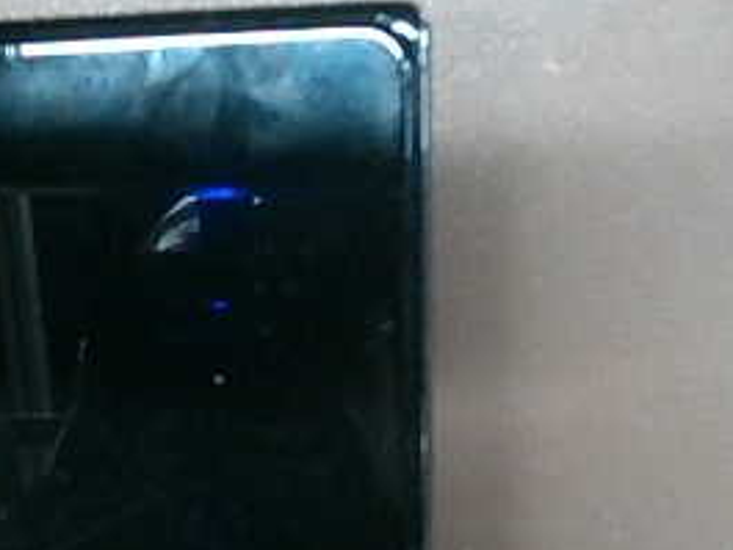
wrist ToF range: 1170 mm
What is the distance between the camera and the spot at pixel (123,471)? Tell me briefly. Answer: Maybe 112 millimeters.
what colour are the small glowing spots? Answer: Blue
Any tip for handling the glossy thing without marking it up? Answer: Use soft, clean pads and a light grip so the glossy face doesn't get scratched or smudged.
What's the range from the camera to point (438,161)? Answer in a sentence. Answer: The camera is 128 millimeters from point (438,161).
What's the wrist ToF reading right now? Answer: 1170 mm
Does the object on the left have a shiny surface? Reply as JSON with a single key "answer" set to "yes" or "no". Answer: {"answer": "yes"}
